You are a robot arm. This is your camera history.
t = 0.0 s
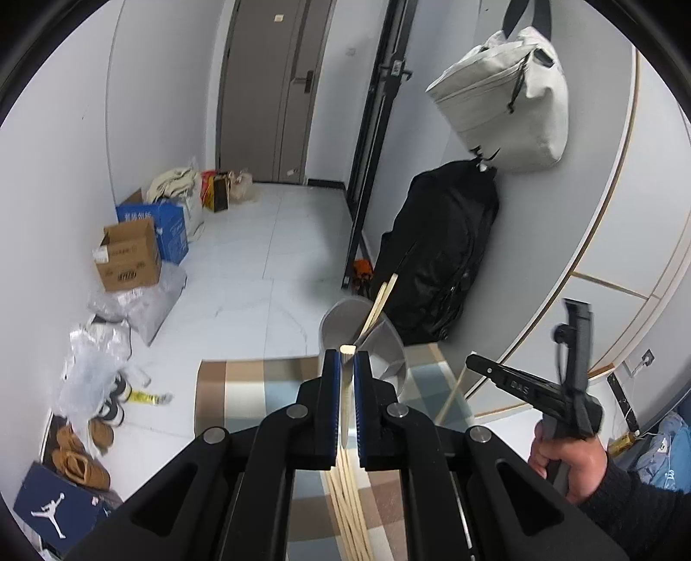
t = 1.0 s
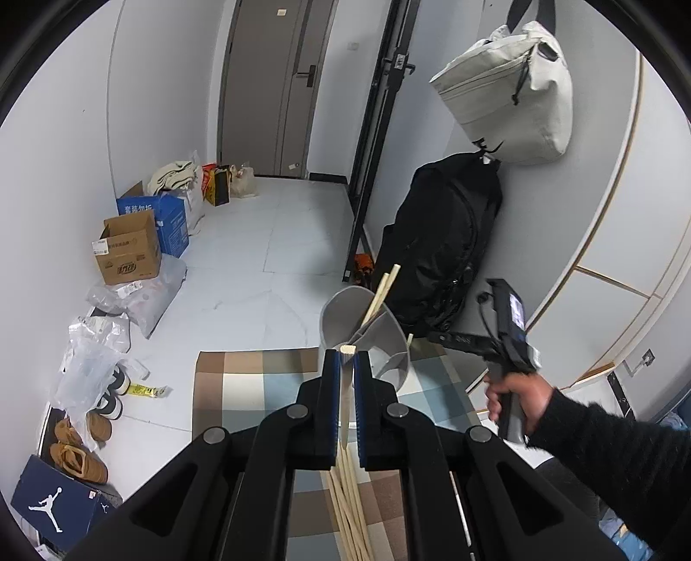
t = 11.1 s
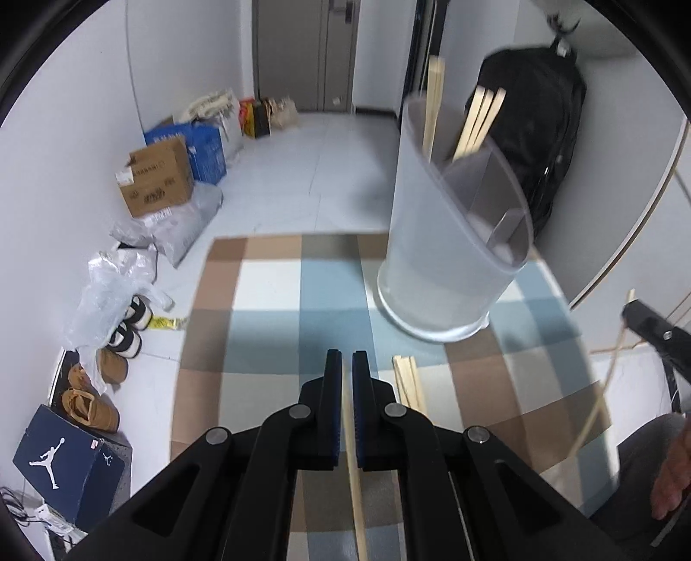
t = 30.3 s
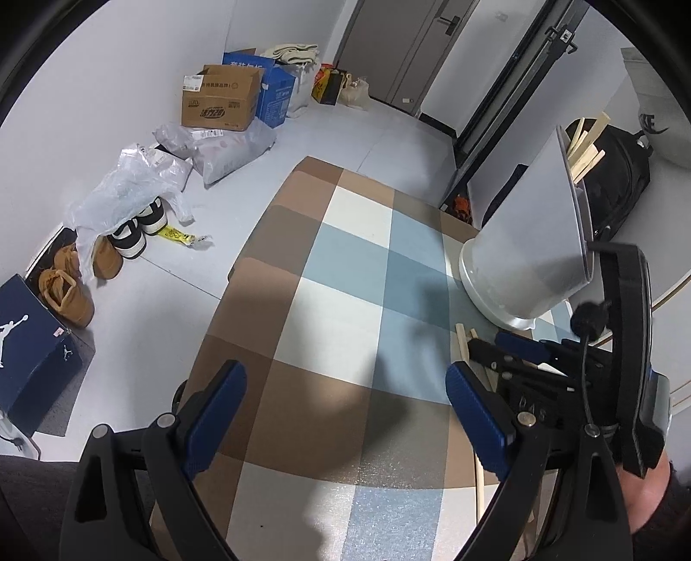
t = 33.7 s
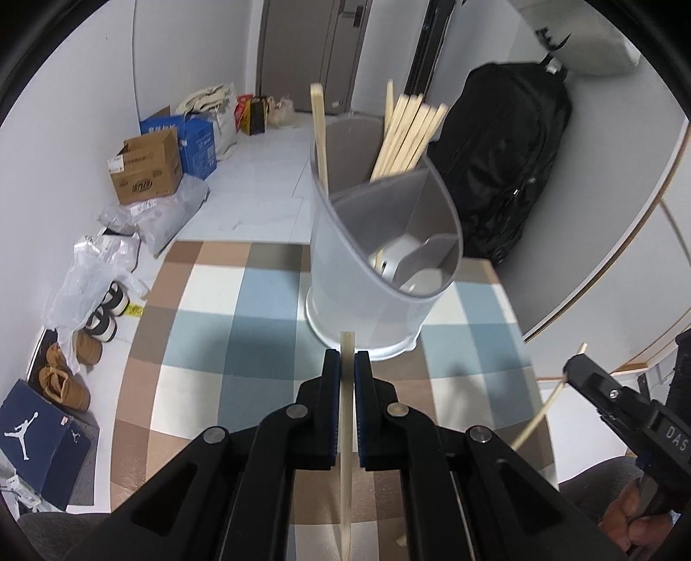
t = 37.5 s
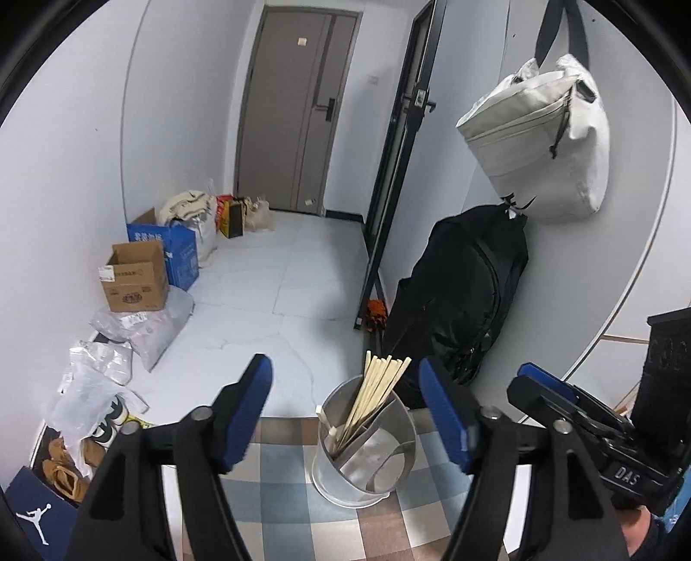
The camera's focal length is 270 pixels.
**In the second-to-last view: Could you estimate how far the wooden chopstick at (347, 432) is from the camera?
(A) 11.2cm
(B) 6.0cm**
(A)

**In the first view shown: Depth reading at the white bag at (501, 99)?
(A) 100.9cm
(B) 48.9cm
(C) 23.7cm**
(C)

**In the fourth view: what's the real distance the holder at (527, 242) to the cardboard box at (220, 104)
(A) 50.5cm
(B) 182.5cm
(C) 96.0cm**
(C)

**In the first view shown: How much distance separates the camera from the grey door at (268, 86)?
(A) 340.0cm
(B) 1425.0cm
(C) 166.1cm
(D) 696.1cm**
(C)

